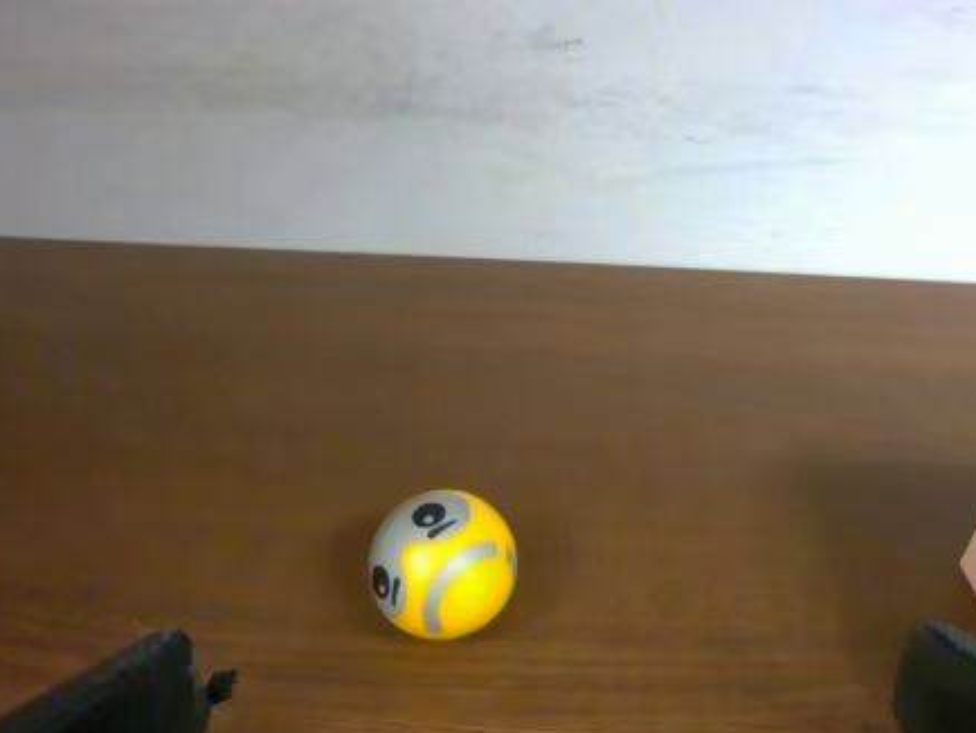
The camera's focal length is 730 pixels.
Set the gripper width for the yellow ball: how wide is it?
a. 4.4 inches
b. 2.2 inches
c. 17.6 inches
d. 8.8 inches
b
